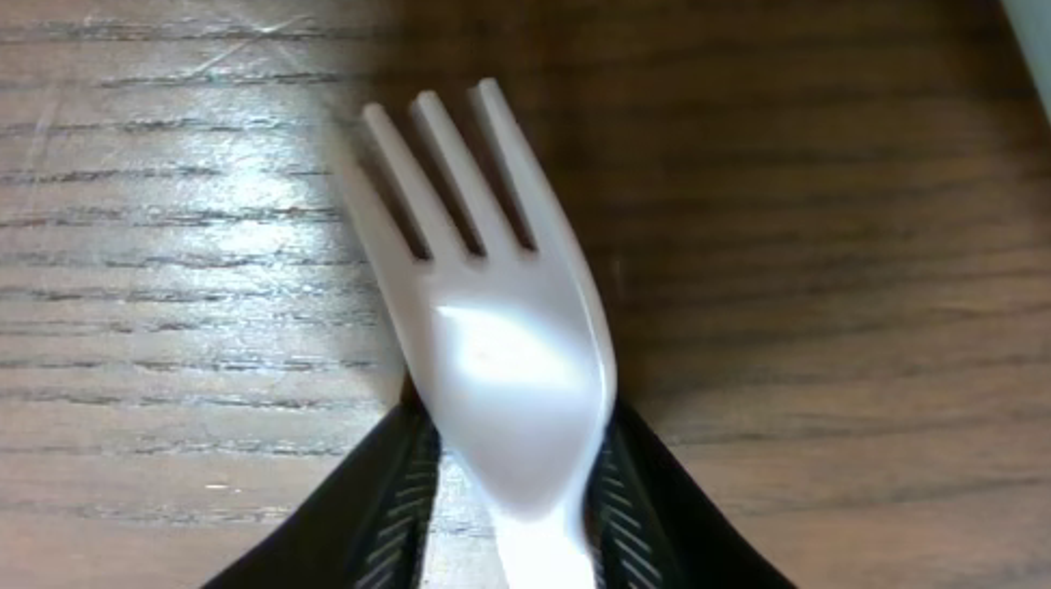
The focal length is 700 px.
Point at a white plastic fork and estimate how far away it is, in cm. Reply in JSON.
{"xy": [499, 320], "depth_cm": 8.2}
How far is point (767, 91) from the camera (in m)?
0.07
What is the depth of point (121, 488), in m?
0.10
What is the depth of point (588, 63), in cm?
7.2
